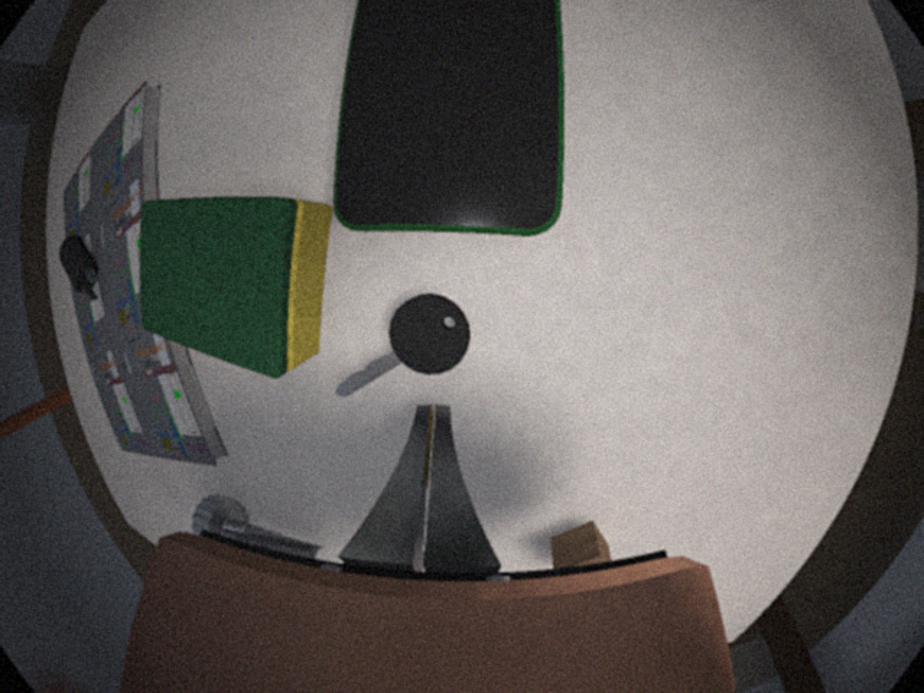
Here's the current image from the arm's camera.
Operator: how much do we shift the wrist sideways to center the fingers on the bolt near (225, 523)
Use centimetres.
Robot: 12.4 cm left, roughly.
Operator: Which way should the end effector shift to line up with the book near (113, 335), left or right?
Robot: Left, judging by the image.
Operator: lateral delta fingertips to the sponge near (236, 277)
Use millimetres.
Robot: 61 mm left, more or less.
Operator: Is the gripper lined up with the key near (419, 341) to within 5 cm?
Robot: Yes
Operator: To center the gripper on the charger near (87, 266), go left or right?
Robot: I'm going with left.
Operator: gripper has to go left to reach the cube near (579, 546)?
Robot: No
